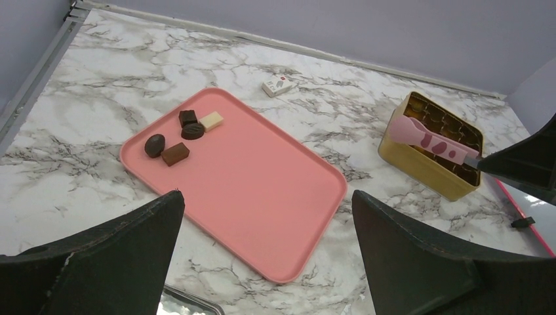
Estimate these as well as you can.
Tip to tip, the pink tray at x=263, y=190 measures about 12.2 inches.
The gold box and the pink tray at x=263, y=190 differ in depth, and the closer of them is the pink tray.
